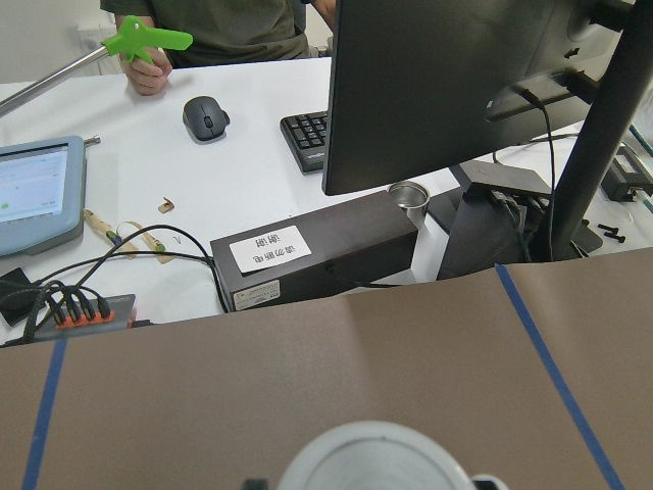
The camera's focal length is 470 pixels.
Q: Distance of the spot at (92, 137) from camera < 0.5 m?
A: no
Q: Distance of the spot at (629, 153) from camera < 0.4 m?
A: no
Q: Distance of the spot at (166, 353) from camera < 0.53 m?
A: yes
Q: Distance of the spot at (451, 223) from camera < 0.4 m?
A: no
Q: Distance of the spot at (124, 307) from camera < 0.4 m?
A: no
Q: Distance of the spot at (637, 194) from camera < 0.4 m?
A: no
